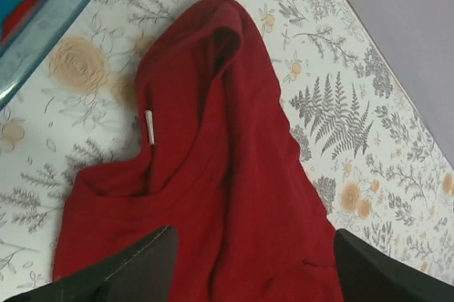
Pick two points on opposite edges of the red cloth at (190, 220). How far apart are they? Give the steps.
True size ≈ 26.9 cm
Endpoints: (53, 272), (306, 177)
Apparent size = √((306 − 53)² + (272 − 177)²) = 270 px
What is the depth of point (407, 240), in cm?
60.7
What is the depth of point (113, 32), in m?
0.269
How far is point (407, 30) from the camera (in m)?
0.432
